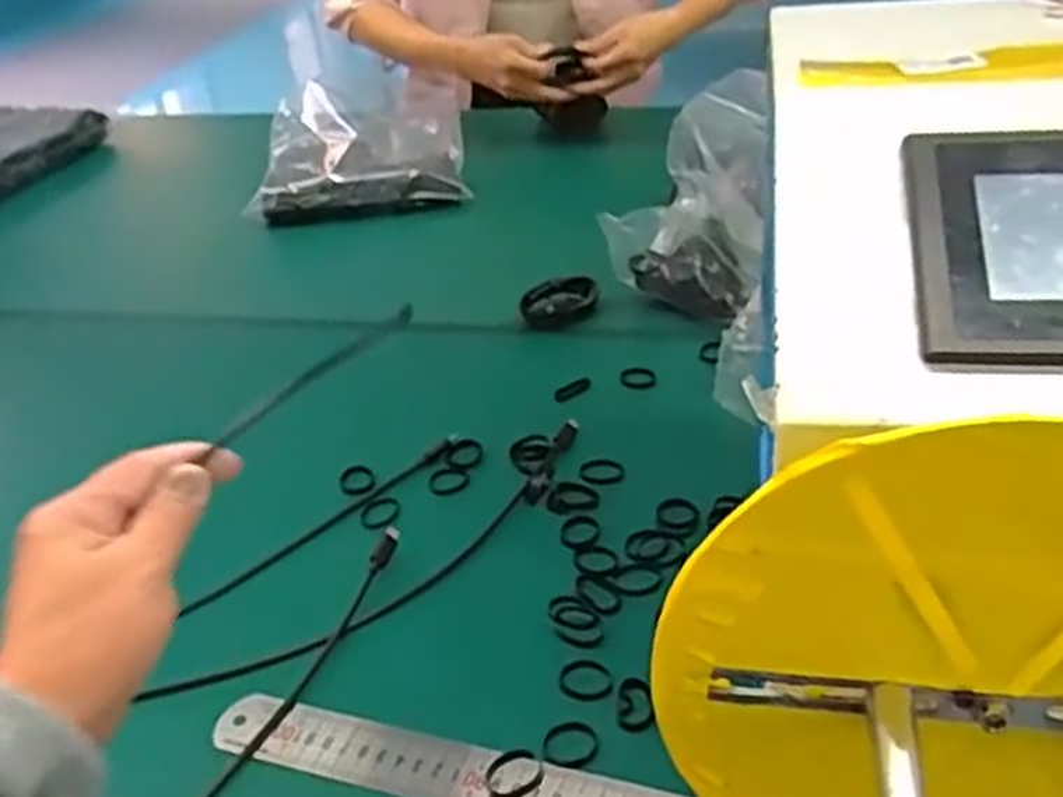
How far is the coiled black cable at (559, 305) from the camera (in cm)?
91.8
